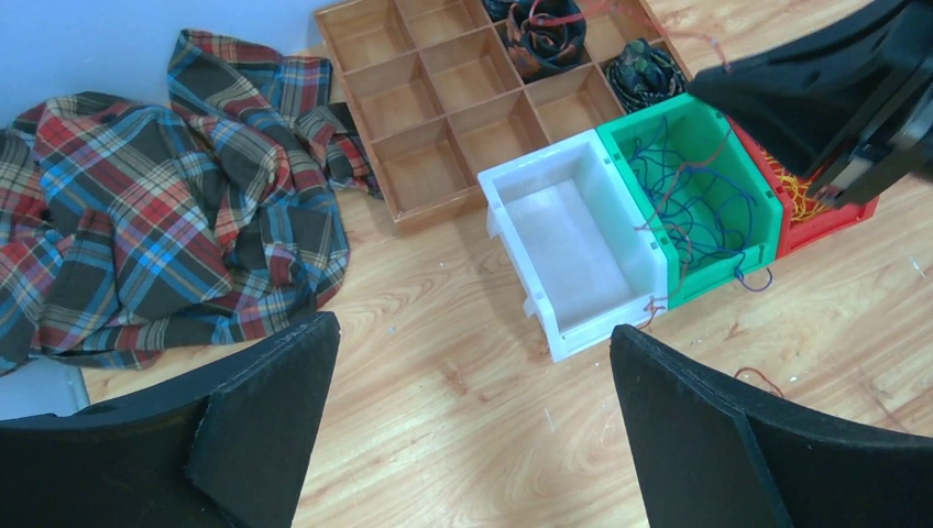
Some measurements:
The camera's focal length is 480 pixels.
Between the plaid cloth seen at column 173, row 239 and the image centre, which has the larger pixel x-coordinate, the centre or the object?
the centre
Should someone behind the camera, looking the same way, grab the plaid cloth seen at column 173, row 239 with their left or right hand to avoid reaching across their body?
left
